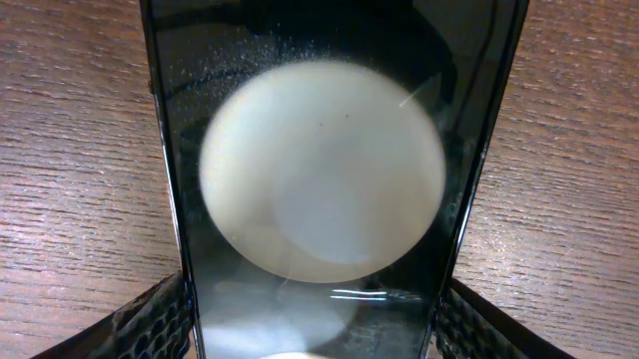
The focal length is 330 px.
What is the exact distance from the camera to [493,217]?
0.085 metres

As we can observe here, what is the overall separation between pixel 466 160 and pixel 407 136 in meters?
0.017

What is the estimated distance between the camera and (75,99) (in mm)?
75

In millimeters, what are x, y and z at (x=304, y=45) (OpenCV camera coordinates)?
(-3, -27, 64)

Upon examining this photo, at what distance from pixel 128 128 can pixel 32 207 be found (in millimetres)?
39

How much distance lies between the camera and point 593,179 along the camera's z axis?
0.081 metres

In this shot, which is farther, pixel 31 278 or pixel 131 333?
pixel 31 278

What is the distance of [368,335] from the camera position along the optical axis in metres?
0.097

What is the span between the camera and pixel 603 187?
81 millimetres

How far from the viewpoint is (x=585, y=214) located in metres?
0.085

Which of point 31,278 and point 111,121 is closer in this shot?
point 111,121

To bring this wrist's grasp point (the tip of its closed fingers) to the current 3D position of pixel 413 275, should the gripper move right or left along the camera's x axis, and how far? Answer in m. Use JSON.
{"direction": "right", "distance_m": 0.026}

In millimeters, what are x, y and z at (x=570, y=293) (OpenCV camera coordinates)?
(75, 34, 96)

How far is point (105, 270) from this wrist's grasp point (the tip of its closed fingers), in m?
0.063

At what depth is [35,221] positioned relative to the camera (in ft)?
0.291

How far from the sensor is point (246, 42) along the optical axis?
6.5 centimetres

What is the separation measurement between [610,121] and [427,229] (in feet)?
0.160

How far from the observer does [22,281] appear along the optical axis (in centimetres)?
9.8

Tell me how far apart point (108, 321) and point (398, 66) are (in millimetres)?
79

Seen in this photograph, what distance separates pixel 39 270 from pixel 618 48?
0.160 m

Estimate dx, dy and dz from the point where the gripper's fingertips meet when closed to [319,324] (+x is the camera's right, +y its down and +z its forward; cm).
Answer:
(0.1, 0.9, -0.1)

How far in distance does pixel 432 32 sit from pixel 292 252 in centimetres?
5.9

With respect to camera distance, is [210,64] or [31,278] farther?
[31,278]

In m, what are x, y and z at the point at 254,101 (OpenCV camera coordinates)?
(-0.014, -0.017, 0.068)
